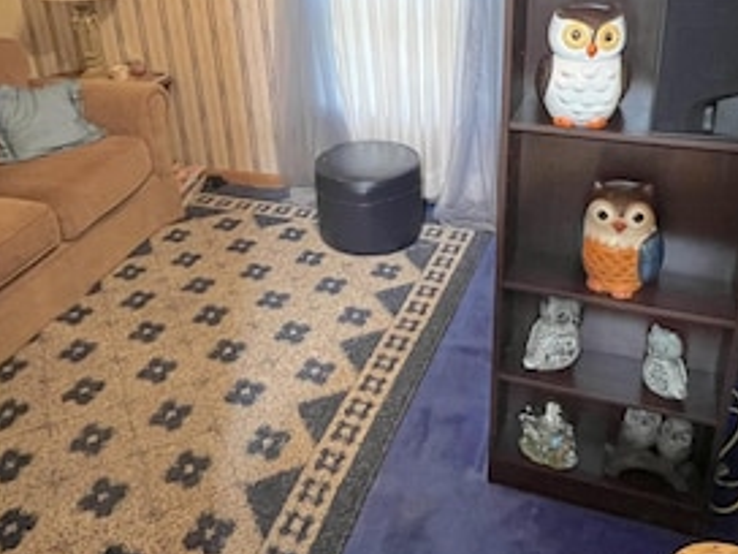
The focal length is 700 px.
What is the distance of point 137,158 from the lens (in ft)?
9.17

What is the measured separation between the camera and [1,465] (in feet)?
6.57

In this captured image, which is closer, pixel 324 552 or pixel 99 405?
pixel 324 552

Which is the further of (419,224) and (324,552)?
(419,224)

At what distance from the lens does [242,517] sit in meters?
1.84

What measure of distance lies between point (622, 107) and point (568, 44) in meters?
0.23

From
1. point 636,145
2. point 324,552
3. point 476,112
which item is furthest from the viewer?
point 476,112

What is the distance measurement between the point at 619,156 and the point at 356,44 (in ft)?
5.28

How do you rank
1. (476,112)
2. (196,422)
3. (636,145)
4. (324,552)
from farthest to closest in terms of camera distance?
(476,112), (196,422), (324,552), (636,145)

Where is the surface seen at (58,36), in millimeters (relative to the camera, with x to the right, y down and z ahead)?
(-1588, -1241, 3411)

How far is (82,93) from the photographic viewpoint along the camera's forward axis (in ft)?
9.52

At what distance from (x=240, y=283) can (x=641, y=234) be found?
1.60 m

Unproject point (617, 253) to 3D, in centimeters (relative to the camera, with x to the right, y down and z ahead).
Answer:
(54, -6, 153)

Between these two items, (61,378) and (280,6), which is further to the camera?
(280,6)

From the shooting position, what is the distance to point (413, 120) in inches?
118

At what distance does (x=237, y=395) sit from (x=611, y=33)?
4.86 ft

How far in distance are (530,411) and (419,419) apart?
35 cm

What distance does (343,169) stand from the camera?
9.05 ft

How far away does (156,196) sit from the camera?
298 centimetres

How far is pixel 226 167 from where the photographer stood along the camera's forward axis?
3.49m

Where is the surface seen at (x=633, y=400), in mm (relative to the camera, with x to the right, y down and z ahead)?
(602, 263, 1666)

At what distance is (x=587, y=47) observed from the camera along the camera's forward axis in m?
1.34

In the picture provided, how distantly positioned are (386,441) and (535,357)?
0.53 meters
